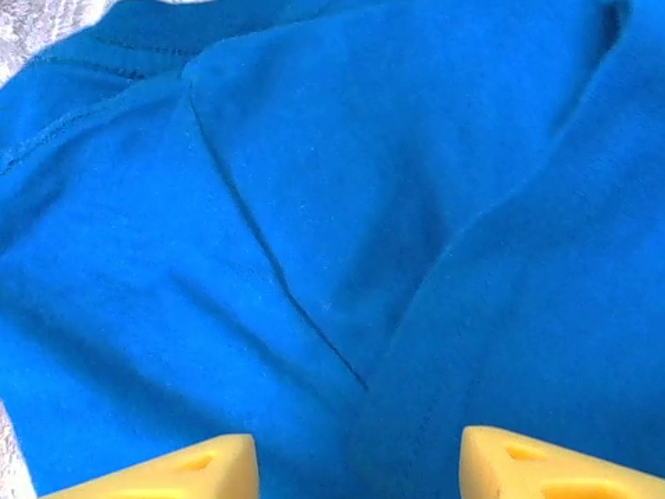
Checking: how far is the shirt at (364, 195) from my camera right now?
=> 0.132 m
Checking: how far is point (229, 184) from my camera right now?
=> 0.135 m
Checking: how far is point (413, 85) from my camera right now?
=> 0.134 m
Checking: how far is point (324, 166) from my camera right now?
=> 0.134 m
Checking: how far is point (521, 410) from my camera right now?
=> 0.113 m
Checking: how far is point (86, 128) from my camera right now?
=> 0.139 m
